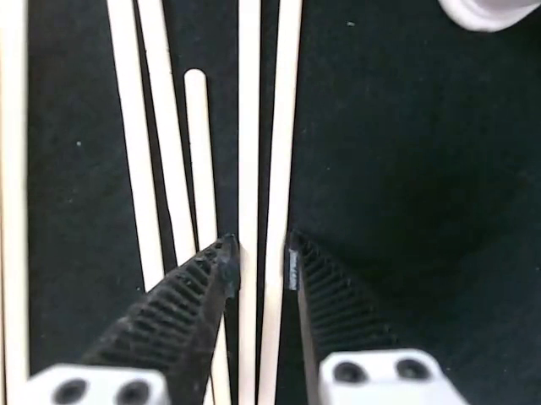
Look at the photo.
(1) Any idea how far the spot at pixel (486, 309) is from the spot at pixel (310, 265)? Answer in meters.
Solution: 0.079 m
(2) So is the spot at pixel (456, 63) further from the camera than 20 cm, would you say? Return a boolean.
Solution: False
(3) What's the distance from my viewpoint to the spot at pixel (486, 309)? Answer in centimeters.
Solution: 14.1 cm
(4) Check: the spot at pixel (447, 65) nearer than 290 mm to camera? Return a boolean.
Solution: True
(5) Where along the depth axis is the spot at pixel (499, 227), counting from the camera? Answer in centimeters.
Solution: 13.3 cm
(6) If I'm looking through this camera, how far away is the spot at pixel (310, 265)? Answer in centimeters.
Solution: 10.8 cm
